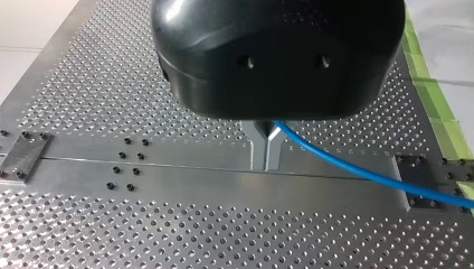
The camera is 17.2 inches above the work surface.
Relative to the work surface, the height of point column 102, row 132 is 0.0 inches.
